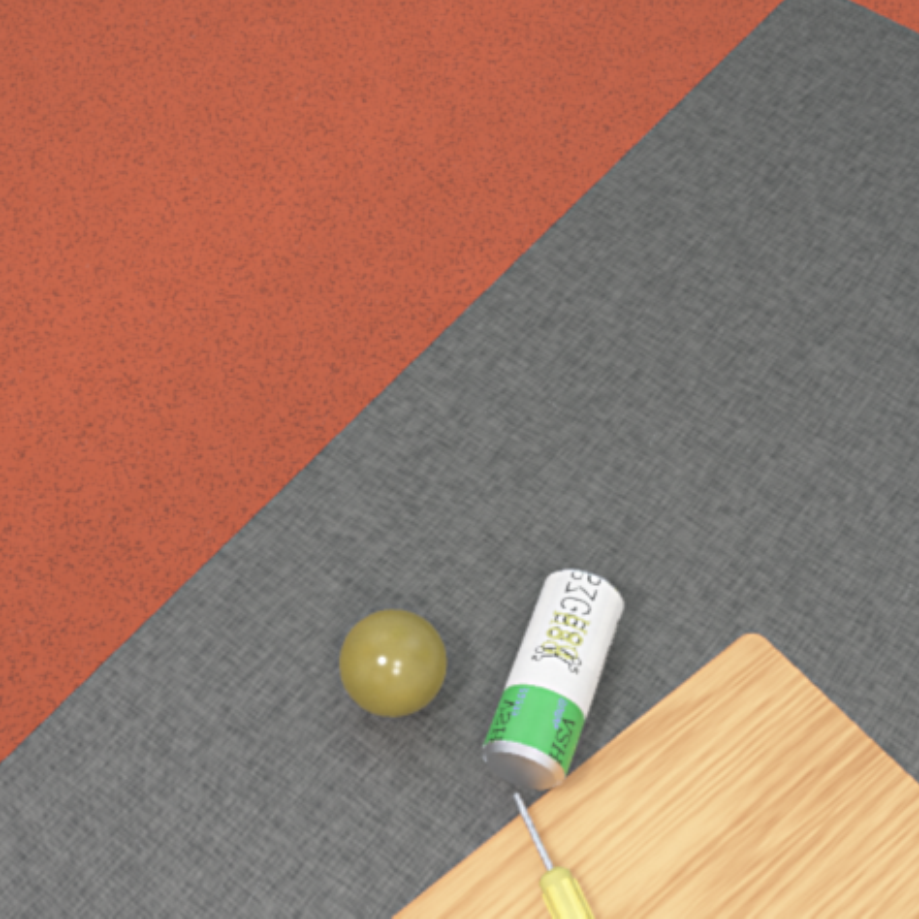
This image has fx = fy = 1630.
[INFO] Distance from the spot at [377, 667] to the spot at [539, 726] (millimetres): 104 mm
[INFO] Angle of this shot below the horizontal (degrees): 55°
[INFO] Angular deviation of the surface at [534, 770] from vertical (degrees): 1°
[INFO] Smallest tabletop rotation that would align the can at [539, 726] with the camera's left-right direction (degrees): 70°
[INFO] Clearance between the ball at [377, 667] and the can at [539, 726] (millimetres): 38 mm
